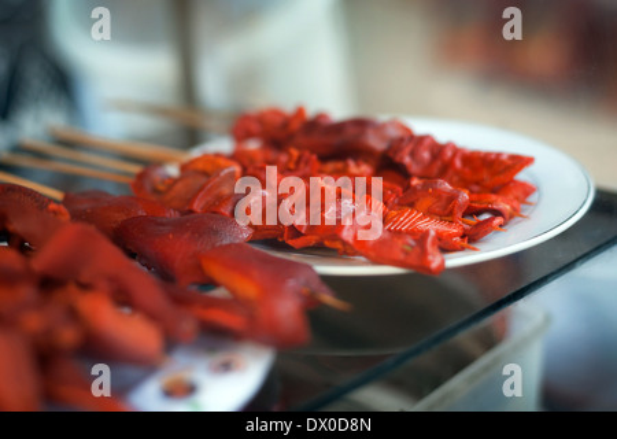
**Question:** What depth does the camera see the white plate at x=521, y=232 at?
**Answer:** roughly 41.3 centimeters

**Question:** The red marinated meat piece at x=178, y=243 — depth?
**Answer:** roughly 39.2 centimeters

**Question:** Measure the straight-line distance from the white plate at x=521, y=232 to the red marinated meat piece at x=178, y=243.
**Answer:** roughly 14.5 centimeters

